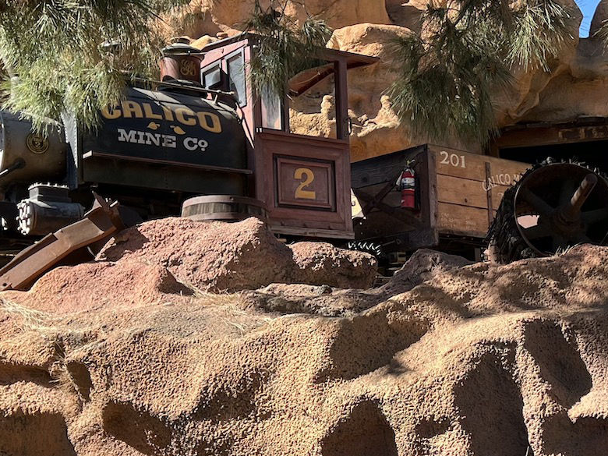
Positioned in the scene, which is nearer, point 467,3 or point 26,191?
point 467,3

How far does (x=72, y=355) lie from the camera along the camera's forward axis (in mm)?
4295

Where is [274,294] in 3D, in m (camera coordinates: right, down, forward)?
(-0.12, 0.28, 4.66)

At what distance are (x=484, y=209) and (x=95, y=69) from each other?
8609 millimetres

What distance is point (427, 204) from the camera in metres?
12.0

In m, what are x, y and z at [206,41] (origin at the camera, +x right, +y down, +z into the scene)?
(-1.32, -2.56, 15.83)

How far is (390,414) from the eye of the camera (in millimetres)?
3717

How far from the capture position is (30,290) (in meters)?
5.33

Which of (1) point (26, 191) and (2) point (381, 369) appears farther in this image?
(1) point (26, 191)

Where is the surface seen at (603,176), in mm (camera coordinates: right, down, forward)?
(2826, -491, 10368)

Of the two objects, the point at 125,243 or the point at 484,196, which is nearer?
the point at 125,243

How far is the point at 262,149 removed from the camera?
30.7 feet

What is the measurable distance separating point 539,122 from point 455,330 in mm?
15274

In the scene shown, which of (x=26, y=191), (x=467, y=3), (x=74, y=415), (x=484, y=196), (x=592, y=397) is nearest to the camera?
(x=592, y=397)

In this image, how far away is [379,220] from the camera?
40.3ft

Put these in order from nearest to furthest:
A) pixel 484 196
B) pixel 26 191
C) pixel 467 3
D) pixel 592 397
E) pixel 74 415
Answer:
pixel 592 397 → pixel 74 415 → pixel 467 3 → pixel 26 191 → pixel 484 196

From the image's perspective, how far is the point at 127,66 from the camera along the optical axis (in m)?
5.07

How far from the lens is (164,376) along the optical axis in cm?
408

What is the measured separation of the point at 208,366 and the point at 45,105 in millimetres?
1892

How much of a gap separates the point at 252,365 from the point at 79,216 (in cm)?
411

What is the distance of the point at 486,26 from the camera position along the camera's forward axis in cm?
540

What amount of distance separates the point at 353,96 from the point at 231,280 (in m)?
13.0

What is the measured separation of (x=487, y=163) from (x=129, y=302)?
29.5 feet
